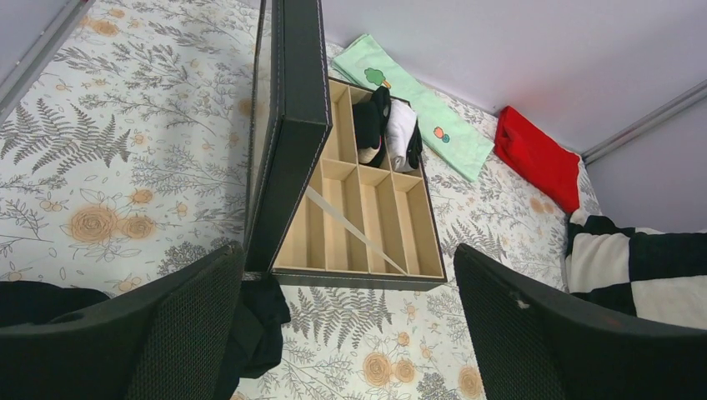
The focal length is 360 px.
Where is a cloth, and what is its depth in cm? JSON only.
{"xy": [544, 162], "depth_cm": 81.6}
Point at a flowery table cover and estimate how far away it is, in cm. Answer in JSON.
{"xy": [123, 133], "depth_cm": 44.0}
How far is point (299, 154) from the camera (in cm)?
20.8
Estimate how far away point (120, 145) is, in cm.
43.1
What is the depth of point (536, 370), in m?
0.083
